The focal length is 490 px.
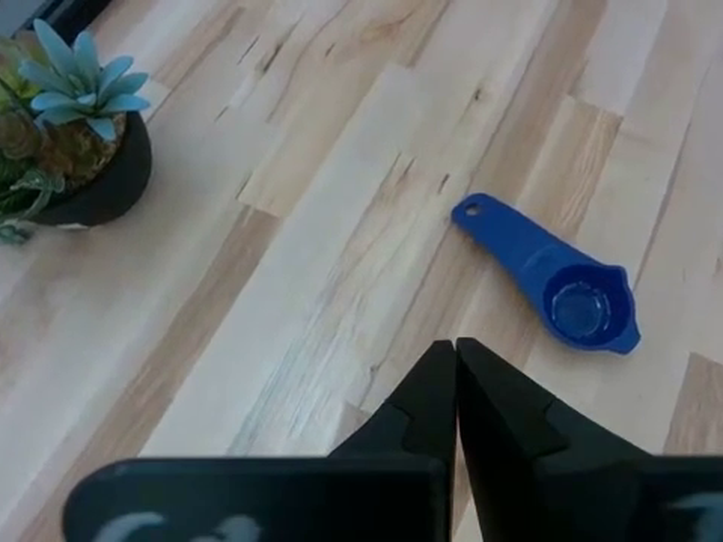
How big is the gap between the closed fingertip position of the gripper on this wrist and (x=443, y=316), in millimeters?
191

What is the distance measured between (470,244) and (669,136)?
0.17 m

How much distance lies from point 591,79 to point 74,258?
15.05 inches

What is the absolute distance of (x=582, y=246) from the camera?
304mm

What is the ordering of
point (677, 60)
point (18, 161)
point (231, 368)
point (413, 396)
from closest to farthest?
point (413, 396)
point (18, 161)
point (231, 368)
point (677, 60)

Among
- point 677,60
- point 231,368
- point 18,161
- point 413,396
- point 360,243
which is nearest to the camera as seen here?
point 413,396

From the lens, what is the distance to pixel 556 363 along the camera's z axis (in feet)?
0.92

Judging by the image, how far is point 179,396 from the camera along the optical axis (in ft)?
0.96

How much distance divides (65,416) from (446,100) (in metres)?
0.32

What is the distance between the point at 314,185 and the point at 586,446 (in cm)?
29.7

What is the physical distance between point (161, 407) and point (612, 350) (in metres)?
0.26

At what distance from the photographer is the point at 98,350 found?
309 millimetres

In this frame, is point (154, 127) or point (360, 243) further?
point (154, 127)

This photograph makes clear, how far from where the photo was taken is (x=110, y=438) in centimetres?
28.9

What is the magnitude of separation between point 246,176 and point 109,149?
3.39 inches

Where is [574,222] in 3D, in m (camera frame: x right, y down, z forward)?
(0.141, -0.032, 0.311)

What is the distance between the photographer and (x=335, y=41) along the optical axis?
0.38 m

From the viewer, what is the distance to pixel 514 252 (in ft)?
0.94

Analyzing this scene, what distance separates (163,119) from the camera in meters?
0.37

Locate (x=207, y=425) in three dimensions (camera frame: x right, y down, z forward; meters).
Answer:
(-0.087, 0.088, 0.287)

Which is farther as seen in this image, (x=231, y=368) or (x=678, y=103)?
(x=678, y=103)

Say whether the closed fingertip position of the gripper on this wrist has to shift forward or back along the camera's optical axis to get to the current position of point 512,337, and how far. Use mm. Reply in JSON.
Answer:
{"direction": "forward", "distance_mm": 179}

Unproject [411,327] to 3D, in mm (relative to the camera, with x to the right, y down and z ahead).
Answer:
(31, 34, 296)

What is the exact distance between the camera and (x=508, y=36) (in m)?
0.37

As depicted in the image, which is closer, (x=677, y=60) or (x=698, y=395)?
(x=698, y=395)

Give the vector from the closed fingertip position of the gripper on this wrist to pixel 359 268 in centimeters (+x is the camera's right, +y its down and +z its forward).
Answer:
(-2.1, -2.2, 20.5)

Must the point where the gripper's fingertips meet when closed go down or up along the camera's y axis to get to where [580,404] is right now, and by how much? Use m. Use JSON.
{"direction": "down", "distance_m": 0.057}
